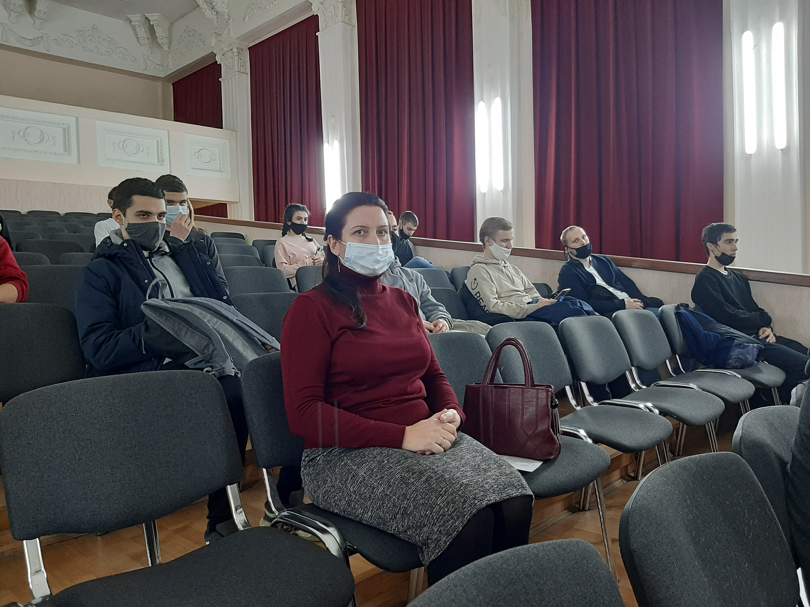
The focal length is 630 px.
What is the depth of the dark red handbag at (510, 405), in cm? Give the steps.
Opposite edges: (510, 337), (510, 456)
Actual span ≈ 38.1 cm
Apparent span = 456 − 337 = 119 px
Distance = focal length × actual span ÷ apparent span = 630 × 38.1 ÷ 119 = 201.7 cm
